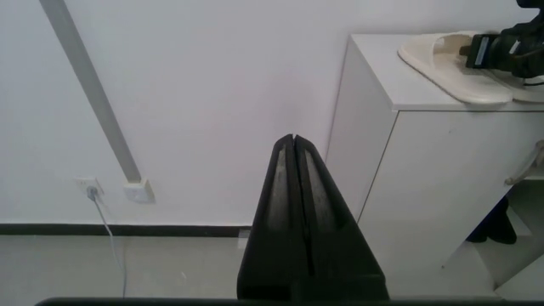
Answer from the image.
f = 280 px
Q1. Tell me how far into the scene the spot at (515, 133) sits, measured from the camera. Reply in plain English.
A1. The camera is 34.6 cm from the spot at (515, 133).

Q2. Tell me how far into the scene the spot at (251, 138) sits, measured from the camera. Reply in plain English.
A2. The camera is 68.7 cm from the spot at (251, 138).

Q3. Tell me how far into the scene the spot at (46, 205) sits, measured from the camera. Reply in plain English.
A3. The camera is 88.5 cm from the spot at (46, 205).

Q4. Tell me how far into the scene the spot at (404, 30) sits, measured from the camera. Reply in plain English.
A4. The camera is 51.5 cm from the spot at (404, 30).

